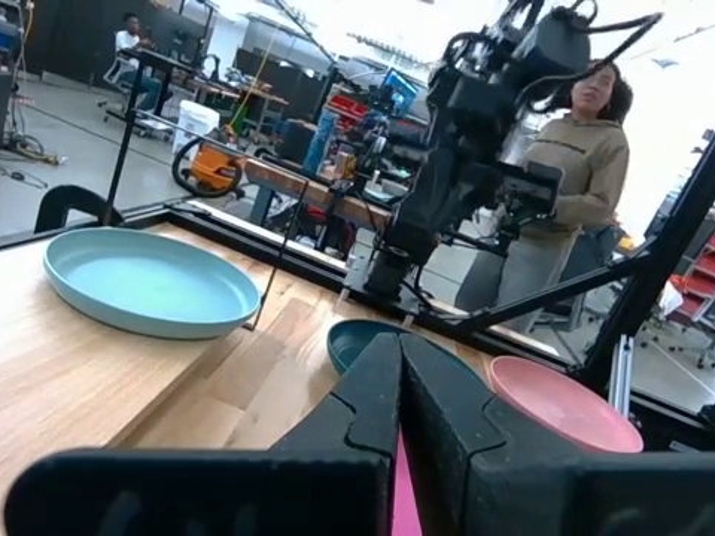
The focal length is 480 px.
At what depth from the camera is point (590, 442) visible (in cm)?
56.9

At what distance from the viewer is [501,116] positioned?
1.478ft

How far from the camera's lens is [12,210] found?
279.8 centimetres

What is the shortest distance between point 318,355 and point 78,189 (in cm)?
38.7

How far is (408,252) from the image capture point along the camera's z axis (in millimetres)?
746

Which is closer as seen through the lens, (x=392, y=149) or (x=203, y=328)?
(x=203, y=328)

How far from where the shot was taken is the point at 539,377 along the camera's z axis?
27.54 inches

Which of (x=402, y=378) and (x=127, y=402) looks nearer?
(x=402, y=378)

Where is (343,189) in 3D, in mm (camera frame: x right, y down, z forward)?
(-56, -311, 1927)

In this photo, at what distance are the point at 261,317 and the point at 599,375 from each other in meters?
0.55

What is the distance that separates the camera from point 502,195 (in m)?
0.49

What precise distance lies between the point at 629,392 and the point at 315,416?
0.79 metres

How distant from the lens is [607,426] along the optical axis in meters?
0.62

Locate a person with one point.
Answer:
(565, 164)

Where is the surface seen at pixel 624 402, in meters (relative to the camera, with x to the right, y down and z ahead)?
(0.392, 0.198, 0.699)

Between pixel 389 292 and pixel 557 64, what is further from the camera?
pixel 389 292

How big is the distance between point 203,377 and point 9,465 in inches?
7.76

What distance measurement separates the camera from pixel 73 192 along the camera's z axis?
63.3 cm
